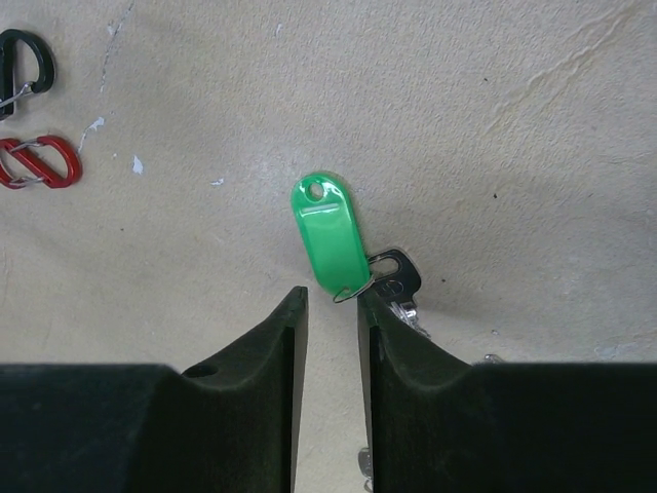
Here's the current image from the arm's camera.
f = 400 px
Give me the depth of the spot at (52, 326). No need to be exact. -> 0.24 meters
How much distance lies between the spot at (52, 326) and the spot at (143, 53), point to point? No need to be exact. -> 0.18 meters
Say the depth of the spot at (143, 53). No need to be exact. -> 0.14 meters
